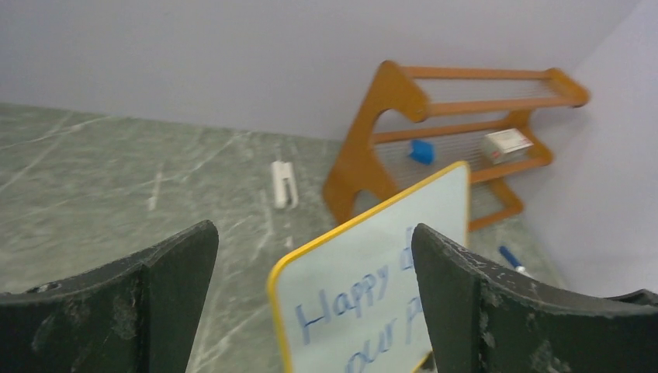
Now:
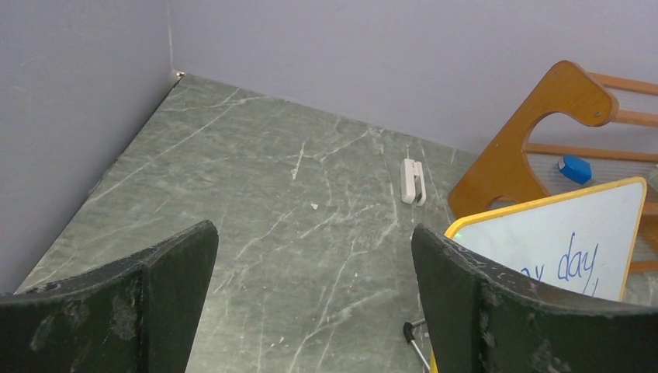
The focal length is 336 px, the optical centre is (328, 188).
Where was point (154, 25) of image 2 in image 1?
out of view
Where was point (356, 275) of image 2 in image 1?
[233, 299]
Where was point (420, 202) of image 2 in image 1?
[292, 204]
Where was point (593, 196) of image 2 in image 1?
[421, 190]
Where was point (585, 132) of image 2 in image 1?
hidden
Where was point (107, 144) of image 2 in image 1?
out of view
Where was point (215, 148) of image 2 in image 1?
[46, 193]
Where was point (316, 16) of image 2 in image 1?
[141, 24]
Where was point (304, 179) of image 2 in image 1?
[165, 206]
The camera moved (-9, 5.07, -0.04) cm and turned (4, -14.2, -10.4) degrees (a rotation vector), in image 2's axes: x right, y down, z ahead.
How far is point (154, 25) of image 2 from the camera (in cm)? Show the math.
Match in image 1: out of view, so can't triangulate
Depth by eye ≈ 60.0 cm
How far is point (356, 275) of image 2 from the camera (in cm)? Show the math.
Match in image 1: (233, 299)
Lens distortion: small
With the camera's turn undone = (233, 299) rotated by (-4, 14.2, 10.4) degrees = (297, 309)
Disparity in x = 297 − 356 = -59 px
Pixels from centre = 297 − 328 = -31 px
Depth = (focal length × move right − pixels from centre × move ahead) ÷ disparity = (336 × (-9) − (-31) × (-0.04)) ÷ (-59) = (-3024 − 1.24) ÷ (-59) = -3025.24 ÷ (-59) = 51.3 cm
